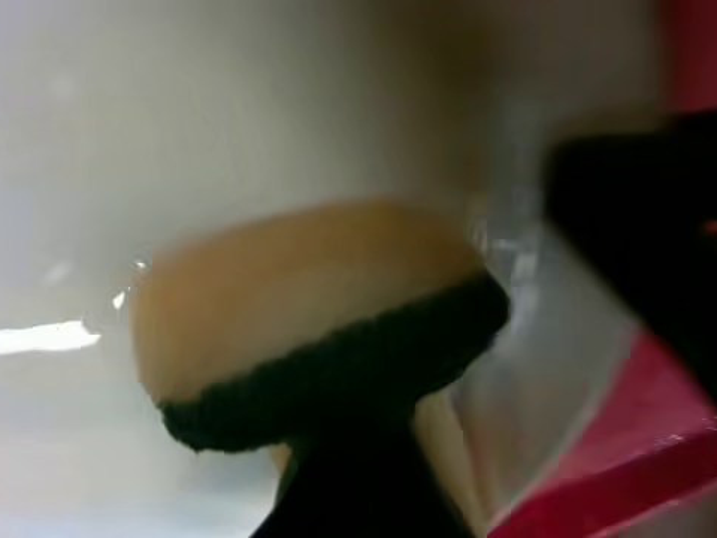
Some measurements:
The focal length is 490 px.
Q1. How far would I have to move to get from point column 492, row 130 to the sponge at column 308, row 299 in a straight line?
A1. Estimated: 1.7 inches.

Q2. So how far away from us is point column 290, row 381 in this picture?
A2. Close to 3.2 inches.

Q3. Estimate, in the real 3D scene, the distance from point column 121, row 478 to point column 290, row 381.
A3. 1.8 inches

Q4. I'd like the distance from the camera to the sponge at column 308, row 299.
A4. 3.3 inches or so.

Q5. Distance of point column 159, row 117 from camera < 1.8 inches? Write 1 for yes and 0 for no.
A5. 0

Q6. From this vantage point, how far off is point column 660, row 47?
A6. Its depth is about 3.5 inches.

Q7. How far does the camera sit from point column 212, row 378?
A7. Roughly 3.4 inches.

